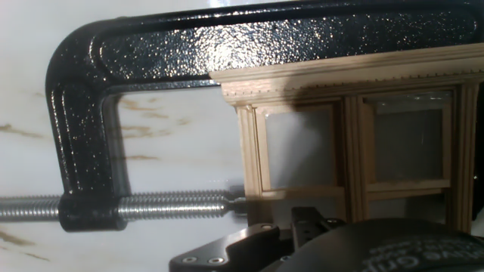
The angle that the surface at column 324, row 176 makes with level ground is 4 degrees.
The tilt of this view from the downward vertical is 14 degrees.
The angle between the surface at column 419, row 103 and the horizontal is 9 degrees.
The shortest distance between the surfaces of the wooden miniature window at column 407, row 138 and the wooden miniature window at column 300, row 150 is 12 mm.
